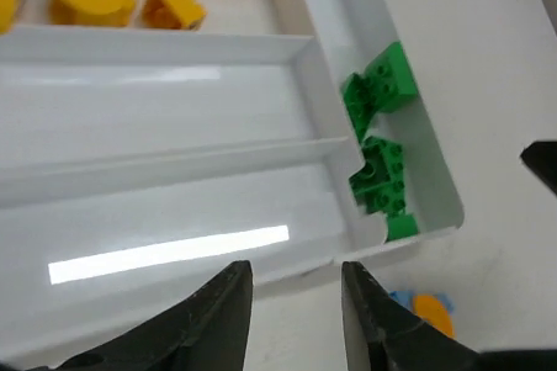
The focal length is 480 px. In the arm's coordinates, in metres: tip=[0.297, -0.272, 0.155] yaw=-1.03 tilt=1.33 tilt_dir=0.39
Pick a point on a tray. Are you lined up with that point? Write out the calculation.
Tray: at (95, 153)
Where the gripper would land, going straight down: (173, 338)
Offset right in the picture ≈ -0.057 m
Offset up in the picture ≈ 0.099 m
Picture right, in the arm's axes = (cos(yaw), sin(yaw)) = (cos(-1.03), sin(-1.03)) = (0.515, -0.857)
Picture up, in the arm's axes = (-sin(yaw), cos(yaw)) = (0.857, 0.515)
Move = offset right · picture right + offset up · picture up = -0.057 · (0.515, -0.857) + 0.099 · (0.857, 0.515) = (0.055, 0.100) m
New position = tip + move = (0.297, -0.272) + (0.055, 0.100) = (0.352, -0.172) m
Length of the move = √(0.055² + 0.100²) = 0.114 m
Lined up (within 0.02 m)? 0.114 ≥ 0.02, so no
